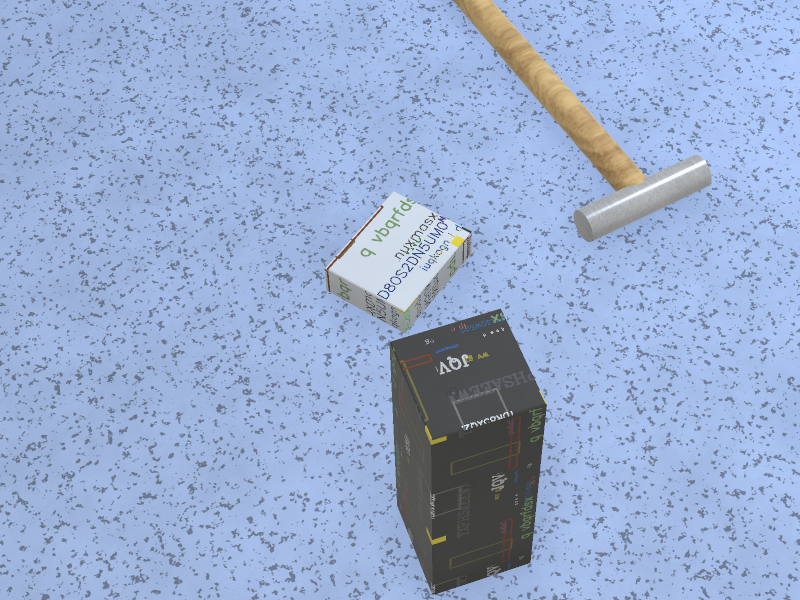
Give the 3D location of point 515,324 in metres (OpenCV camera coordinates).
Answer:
(0.085, 0.018, 1.143)

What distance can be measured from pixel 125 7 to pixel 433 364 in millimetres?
607

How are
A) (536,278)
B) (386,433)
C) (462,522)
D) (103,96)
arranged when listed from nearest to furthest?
(462,522), (386,433), (536,278), (103,96)

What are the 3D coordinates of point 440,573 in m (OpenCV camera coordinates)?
(0.026, 0.175, 0.994)

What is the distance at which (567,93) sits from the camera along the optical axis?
1.245 metres

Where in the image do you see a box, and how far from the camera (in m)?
(466, 448), 0.877 m

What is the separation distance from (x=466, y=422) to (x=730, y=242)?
0.403 meters

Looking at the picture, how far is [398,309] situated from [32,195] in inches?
12.67

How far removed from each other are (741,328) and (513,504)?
0.279 metres

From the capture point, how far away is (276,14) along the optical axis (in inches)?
52.82

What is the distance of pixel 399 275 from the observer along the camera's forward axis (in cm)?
113.6

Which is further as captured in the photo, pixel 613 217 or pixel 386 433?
pixel 613 217

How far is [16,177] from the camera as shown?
123.8cm

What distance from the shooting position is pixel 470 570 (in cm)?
100.5

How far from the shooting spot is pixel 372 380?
43.96 inches

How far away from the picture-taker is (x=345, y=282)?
1138mm

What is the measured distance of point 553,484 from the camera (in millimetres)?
1063

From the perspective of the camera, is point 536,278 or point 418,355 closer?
point 418,355
